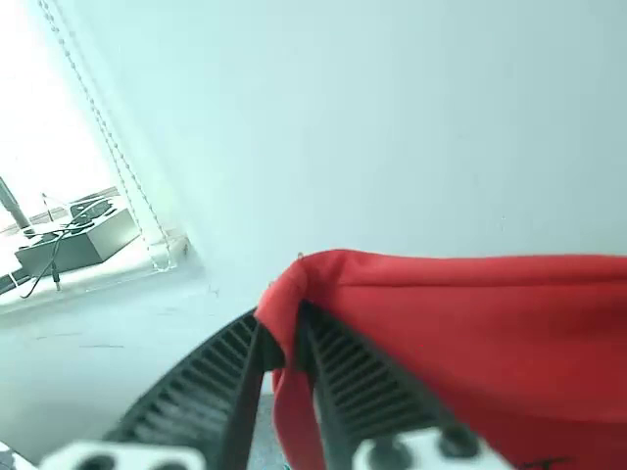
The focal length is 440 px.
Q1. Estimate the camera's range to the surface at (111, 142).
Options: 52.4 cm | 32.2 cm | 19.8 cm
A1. 52.4 cm

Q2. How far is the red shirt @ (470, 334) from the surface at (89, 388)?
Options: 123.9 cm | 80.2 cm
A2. 80.2 cm

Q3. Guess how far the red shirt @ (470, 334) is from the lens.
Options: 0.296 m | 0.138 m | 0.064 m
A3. 0.138 m

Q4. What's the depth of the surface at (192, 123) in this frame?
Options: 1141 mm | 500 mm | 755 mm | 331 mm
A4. 500 mm

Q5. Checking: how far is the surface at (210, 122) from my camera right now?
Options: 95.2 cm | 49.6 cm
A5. 49.6 cm

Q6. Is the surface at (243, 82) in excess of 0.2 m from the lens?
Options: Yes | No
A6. Yes

